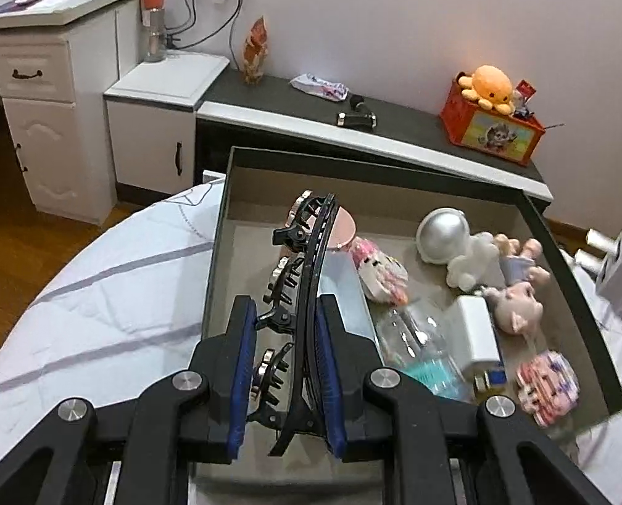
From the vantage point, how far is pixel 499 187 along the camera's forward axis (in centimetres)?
32.7

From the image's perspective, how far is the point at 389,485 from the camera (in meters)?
0.06

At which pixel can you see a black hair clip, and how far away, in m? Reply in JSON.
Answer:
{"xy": [299, 296], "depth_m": 0.118}

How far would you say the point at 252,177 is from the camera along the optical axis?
0.29 meters

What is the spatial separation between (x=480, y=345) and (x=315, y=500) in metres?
0.13

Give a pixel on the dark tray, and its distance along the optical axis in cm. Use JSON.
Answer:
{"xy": [585, 318], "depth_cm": 23.9}

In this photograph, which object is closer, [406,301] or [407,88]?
[406,301]

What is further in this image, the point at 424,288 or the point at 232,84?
the point at 232,84

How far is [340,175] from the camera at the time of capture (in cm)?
30.2

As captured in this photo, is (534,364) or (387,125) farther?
(387,125)

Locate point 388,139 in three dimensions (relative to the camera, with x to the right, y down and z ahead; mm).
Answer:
(235, -333, 1083)

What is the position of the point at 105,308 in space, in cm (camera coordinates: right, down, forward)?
(-13.3, 4.0, 22.2)

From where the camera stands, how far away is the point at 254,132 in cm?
102.0

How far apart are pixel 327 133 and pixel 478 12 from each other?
28.02 inches

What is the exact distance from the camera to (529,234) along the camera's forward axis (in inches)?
12.47

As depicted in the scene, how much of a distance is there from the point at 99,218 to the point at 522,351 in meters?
1.24

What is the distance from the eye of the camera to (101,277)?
23.7 centimetres

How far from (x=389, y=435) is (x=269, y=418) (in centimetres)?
4.5

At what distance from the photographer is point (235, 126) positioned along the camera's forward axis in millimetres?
1007
